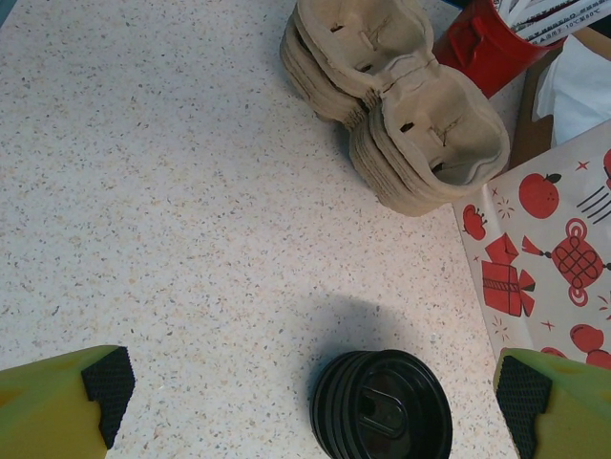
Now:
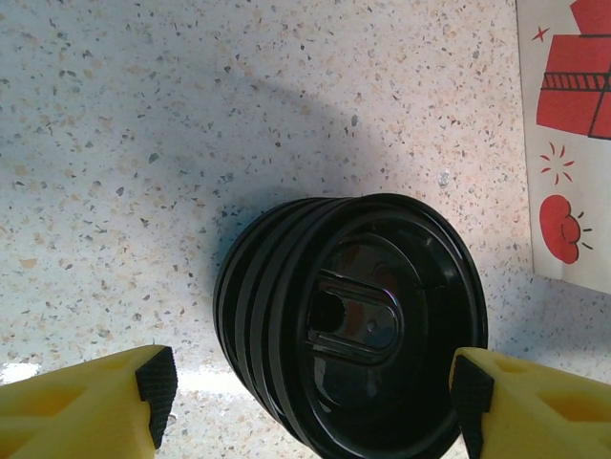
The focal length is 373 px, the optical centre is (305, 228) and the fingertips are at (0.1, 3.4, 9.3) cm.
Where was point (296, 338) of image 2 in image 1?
[353, 415]
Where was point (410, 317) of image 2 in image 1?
[411, 415]
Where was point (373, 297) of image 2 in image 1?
[390, 402]
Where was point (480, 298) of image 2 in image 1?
[447, 409]
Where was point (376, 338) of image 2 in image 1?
[393, 423]
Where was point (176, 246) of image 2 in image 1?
[289, 376]
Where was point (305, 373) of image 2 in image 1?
[360, 434]
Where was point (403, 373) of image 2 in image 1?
[409, 446]
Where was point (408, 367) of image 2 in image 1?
[412, 443]
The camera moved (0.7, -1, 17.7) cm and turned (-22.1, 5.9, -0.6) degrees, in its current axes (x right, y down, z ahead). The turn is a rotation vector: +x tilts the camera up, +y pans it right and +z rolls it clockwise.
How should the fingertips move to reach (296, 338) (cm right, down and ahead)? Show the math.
Same point in image 1: (353, 415)
Lens distortion: small
With the camera's turn undone = (353, 415) rotated by (22.1, -5.9, 0.6) degrees = (310, 257)
Parallax in y = 257 - 338 = -81 px
Pixels from centre = 257 - 228 = 29 px
Depth = (focal length * move down - pixels from centre * move ahead) / parallax = (373 * (-1) - 29 * 17.7) / (-81) = (-373 - 513.3) / (-81) = -886.3 / (-81) = 10.9 cm
Right of the camera = (x - centre x) * depth / focal length = (296 - 305) * 10.9 / 373 = -0.3 cm
Down from the camera = (y - centre y) * depth / focal length = (338 - 228) * 10.9 / 373 = 3.2 cm
From the fingertips = (right, down, depth) - fingertips = (-0.3, 3.2, 10.9) - (0.1, 3.4, 9.3) = (-0.4, -0.2, 1.6) cm
Is that point where the fingertips would close? no
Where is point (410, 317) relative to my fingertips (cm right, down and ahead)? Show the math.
Same point in image 1: (411, 415)
Lens distortion: small
With the camera's turn undone = (411, 415) rotated by (22.1, -5.9, 0.6) degrees = (361, 256)
Parallax in y = 256 - 317 = -61 px
Pixels from centre = 256 - 228 = 28 px
Depth = (focal length * move down - pixels from centre * move ahead) / parallax = (373 * (-1) - 28 * 17.7) / (-61) = (-373 - 495.6) / (-61) = -868.6 / (-61) = 14.2 cm
Right of the camera = (x - centre x) * depth / focal length = (410 - 305) * 14.2 / 373 = 4.0 cm
Down from the camera = (y - centre y) * depth / focal length = (317 - 228) * 14.2 / 373 = 3.4 cm
From the fingertips = (right, down, depth) - fingertips = (4.0, 3.4, 14.2) - (0.1, 3.4, 9.3) = (3.9, 0.0, 4.9) cm
Is that point where the fingertips would close? no
